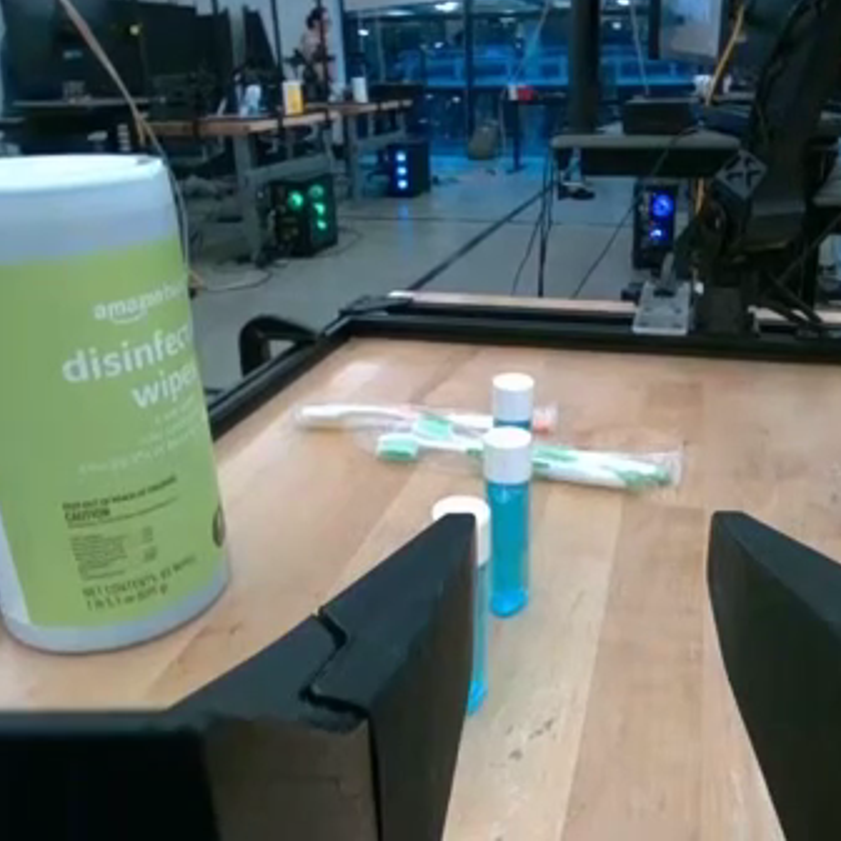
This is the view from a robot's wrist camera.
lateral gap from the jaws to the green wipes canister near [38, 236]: Left: 195 mm
